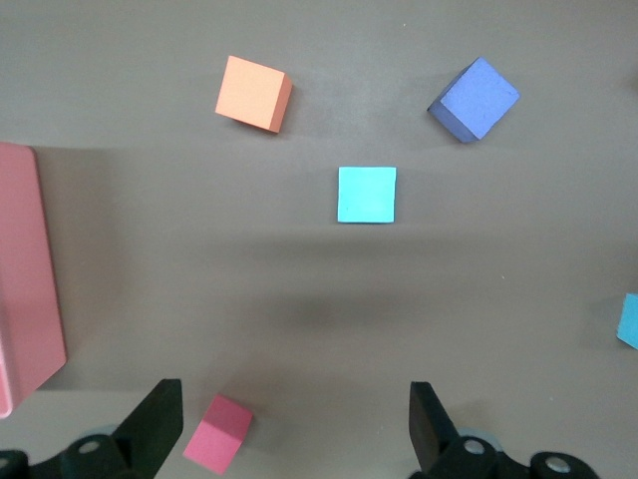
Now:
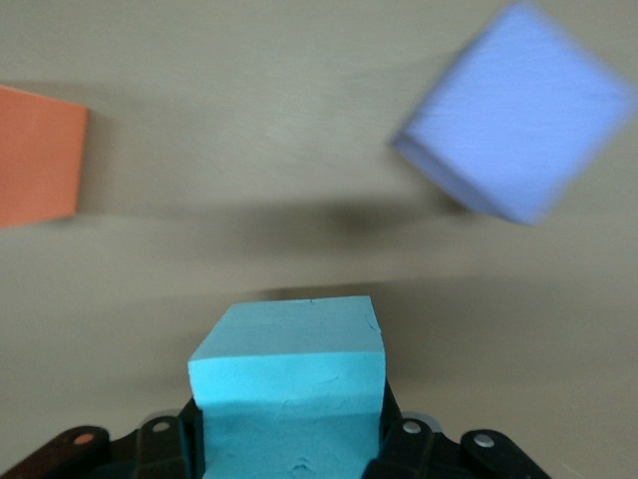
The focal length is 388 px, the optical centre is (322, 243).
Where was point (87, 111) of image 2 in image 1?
[292, 85]
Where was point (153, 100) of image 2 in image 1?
[322, 82]
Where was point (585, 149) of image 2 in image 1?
[503, 111]
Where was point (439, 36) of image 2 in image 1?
[453, 63]
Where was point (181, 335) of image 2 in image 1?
[321, 195]
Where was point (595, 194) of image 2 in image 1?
[519, 139]
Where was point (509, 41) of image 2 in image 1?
[478, 70]
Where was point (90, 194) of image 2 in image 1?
[287, 124]
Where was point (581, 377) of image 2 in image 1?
[510, 228]
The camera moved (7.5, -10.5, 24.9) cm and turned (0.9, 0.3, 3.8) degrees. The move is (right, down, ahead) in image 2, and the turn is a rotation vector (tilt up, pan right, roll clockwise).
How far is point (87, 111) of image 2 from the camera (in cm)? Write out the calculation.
In image 1: (292, 85)
Lens distortion: small
Without the rotation = (292, 85) rotated by (-0.9, -0.3, -3.8) degrees = (280, 94)
Disparity in x = 280 - 87 = 193 px
Pixels from centre = 280 - 322 = -42 px
Depth = (focal length * move right - pixels from centre * move ahead) / disparity = (388 * 7.5 - (-42) * 24.9) / 193 = (2910 - (-1045.8)) / 193 = 3955.8 / 193 = 20.5 cm
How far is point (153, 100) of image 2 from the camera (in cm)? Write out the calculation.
In image 1: (322, 82)
Lens distortion: small
Without the rotation = (322, 82) rotated by (-0.9, -0.3, -3.8) degrees = (310, 89)
Disparity in x = 310 - 153 = 157 px
Pixels from centre = 310 - 322 = -12 px
Depth = (focal length * move right - pixels from centre * move ahead) / disparity = (388 * 7.5 - (-12) * 24.9) / 157 = (2910 - (-298.8)) / 157 = 3208.8 / 157 = 20.4 cm
